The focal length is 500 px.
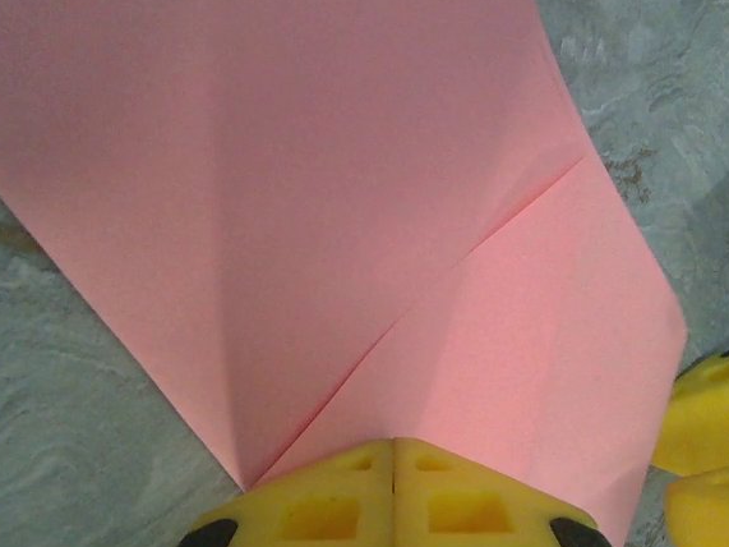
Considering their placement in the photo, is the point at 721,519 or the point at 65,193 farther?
the point at 721,519

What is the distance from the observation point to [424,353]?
0.096m

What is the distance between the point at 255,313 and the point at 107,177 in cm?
2.8

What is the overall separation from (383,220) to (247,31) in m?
0.036

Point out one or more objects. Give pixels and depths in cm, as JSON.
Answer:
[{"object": "narrow point", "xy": [245, 476], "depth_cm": 8.0}]

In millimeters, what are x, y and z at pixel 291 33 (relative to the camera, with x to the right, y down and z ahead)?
(-11, -36, 76)

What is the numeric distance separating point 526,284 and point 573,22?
5.9cm

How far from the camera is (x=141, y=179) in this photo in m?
0.068

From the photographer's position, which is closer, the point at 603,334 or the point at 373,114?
the point at 373,114

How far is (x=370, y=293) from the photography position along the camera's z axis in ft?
0.290

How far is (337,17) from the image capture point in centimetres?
8.0

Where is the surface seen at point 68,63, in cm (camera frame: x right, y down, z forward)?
(-3.6, -2.6, 6.2)

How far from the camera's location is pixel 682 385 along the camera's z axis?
14.4 centimetres

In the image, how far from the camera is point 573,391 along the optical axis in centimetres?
12.2

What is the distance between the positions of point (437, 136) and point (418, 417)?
54mm

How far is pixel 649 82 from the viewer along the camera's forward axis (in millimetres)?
126

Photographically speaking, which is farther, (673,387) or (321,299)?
(673,387)

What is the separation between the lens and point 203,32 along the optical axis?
0.070m
